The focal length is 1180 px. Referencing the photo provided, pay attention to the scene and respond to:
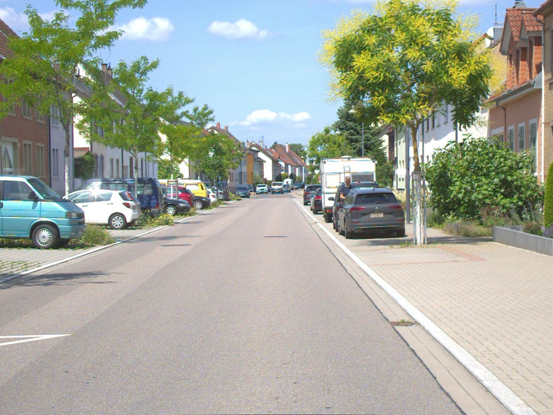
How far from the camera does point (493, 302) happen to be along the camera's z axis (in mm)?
15314

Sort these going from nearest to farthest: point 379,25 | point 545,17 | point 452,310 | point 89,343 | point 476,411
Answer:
point 476,411 < point 89,343 < point 452,310 < point 379,25 < point 545,17

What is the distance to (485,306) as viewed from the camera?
1484 cm

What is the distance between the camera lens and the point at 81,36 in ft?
105

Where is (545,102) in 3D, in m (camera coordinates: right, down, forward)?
(8.92, -3.46, 39.28)

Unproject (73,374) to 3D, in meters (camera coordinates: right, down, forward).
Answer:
(-1.71, 1.39, 9.99)

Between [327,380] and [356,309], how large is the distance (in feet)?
18.1

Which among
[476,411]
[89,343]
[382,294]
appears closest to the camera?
[476,411]

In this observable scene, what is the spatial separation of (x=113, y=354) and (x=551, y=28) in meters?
30.0

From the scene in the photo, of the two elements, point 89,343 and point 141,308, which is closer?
point 89,343

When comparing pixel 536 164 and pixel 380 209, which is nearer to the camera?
pixel 380 209

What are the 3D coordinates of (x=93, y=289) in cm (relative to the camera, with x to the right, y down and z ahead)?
(-286, 127, 1855)

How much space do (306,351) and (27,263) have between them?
1516 cm

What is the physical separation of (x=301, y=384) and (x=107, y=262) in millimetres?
16977

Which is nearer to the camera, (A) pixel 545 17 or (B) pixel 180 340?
(B) pixel 180 340

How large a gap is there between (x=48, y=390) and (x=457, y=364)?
3.55 meters

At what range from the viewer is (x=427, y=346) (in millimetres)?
11480

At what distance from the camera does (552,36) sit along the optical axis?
3854cm

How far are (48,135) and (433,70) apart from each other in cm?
3755

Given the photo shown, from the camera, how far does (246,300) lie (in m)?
16.2

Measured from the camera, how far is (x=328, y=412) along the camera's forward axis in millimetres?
8116

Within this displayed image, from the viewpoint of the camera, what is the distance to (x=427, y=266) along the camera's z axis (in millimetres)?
21903

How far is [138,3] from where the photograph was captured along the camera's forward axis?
3330cm
